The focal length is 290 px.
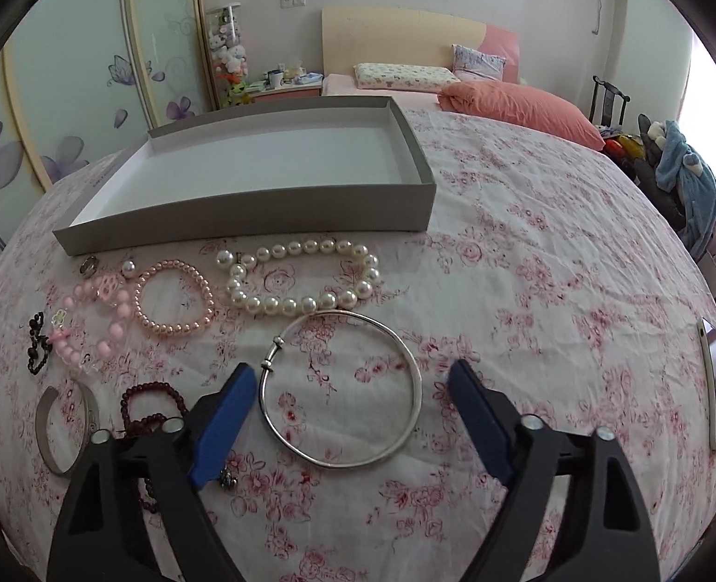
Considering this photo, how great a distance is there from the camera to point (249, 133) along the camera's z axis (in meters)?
0.28

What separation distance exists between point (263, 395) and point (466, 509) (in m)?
0.10

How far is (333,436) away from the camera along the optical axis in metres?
0.10

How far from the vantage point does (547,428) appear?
0.209 ft

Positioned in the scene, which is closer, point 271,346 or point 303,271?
point 271,346

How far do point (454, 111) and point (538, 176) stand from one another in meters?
1.13

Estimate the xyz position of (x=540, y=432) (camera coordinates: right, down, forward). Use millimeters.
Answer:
(52, 40, 62)

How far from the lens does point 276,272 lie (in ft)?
0.51

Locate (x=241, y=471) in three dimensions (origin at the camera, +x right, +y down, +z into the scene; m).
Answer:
(-0.047, 0.074, 0.093)

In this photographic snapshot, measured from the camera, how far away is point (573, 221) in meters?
0.19

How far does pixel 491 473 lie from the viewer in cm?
6.6

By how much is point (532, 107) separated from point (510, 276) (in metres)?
1.15

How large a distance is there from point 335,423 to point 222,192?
0.19 metres

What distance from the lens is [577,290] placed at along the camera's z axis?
0.15 meters

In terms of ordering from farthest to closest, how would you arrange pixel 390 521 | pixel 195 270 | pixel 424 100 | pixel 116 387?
pixel 424 100 > pixel 195 270 > pixel 116 387 > pixel 390 521

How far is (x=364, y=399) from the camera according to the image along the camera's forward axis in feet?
0.37

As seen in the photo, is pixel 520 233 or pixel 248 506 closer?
pixel 248 506

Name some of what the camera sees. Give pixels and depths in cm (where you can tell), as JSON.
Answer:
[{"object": "grey box", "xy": [261, 210], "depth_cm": 15.5}, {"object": "silver bangle", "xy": [342, 390]}]
